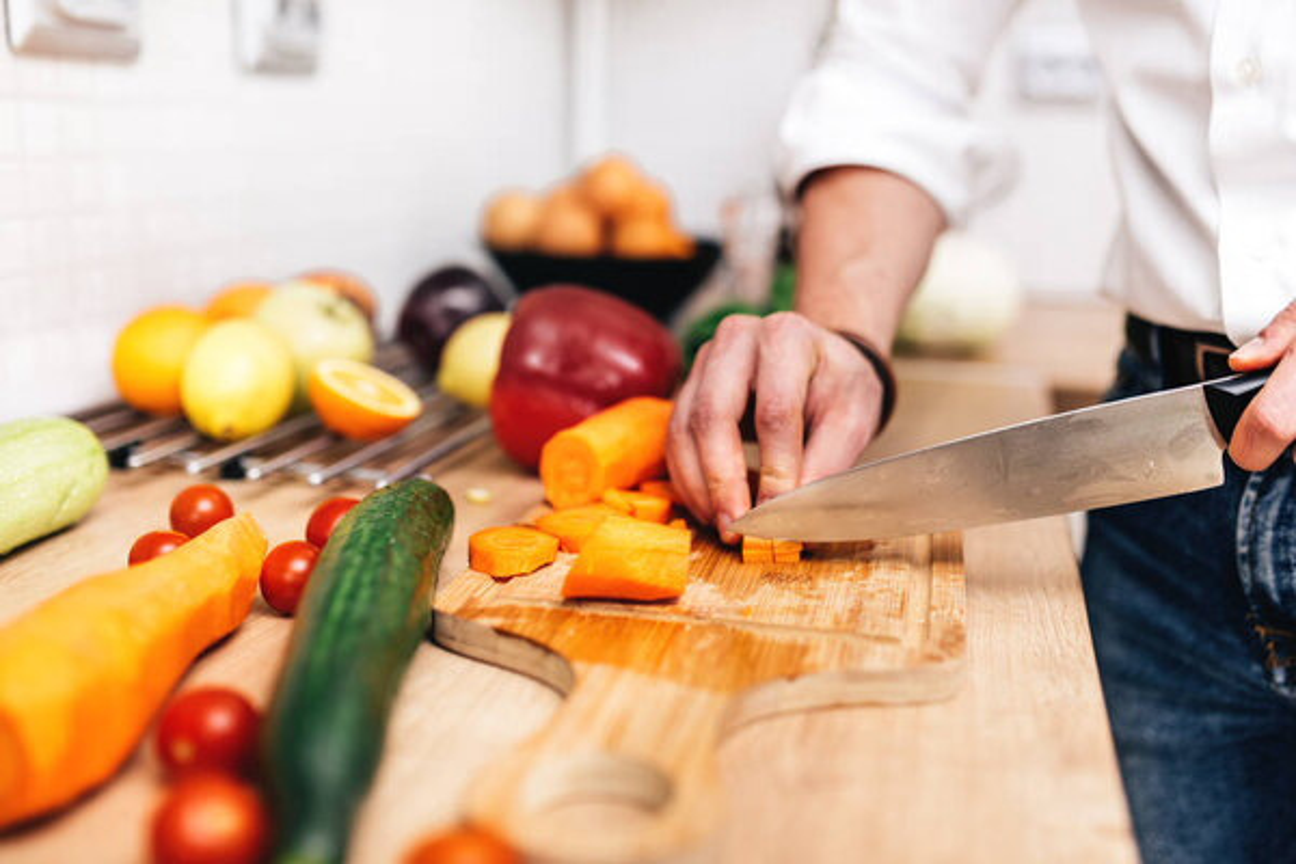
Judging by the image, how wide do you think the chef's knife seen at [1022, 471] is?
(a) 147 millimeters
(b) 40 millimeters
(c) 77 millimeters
(b)

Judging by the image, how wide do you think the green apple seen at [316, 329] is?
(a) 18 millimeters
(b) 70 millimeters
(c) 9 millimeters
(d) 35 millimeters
(b)

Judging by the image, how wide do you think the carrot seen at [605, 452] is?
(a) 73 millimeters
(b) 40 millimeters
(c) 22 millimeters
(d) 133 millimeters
(b)

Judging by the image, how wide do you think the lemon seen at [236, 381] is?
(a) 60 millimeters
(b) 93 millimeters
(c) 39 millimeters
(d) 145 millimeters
(a)

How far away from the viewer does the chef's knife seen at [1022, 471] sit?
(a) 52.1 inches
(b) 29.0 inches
(b)

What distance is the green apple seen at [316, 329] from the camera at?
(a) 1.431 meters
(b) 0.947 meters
(b)

